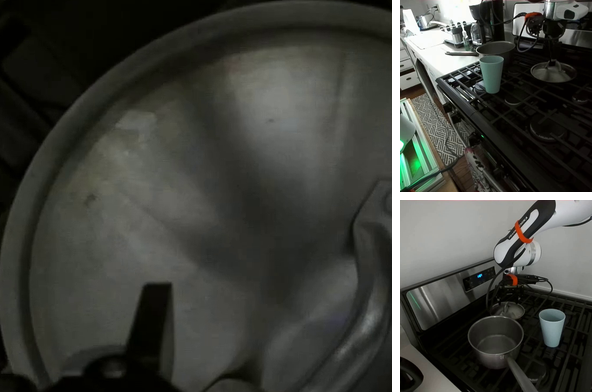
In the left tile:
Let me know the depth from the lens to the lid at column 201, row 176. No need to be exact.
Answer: roughly 21cm
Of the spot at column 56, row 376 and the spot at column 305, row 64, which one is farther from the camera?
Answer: the spot at column 56, row 376
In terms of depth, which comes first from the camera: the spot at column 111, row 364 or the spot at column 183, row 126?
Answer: the spot at column 111, row 364
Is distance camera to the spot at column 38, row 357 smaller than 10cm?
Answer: no
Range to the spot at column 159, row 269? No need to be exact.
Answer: roughly 21cm
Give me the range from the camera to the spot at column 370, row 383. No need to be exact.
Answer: roughly 22cm
